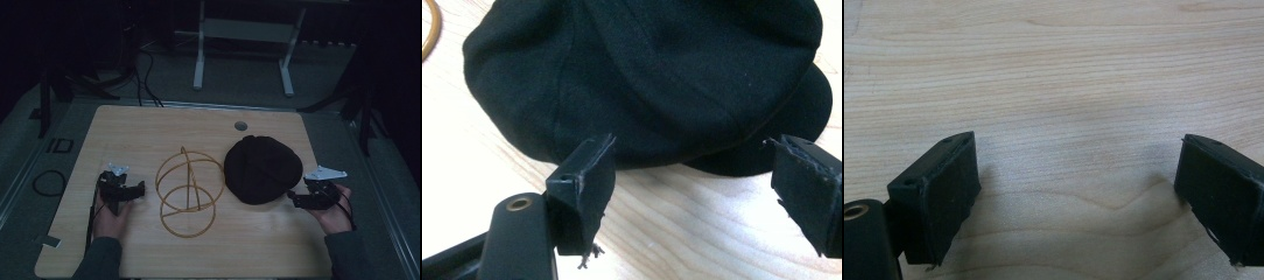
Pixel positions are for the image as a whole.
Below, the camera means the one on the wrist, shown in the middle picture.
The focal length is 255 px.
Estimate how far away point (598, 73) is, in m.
0.134
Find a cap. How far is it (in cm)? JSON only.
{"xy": [655, 75], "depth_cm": 12.9}
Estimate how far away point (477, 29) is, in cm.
15.0
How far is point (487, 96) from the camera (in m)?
0.141
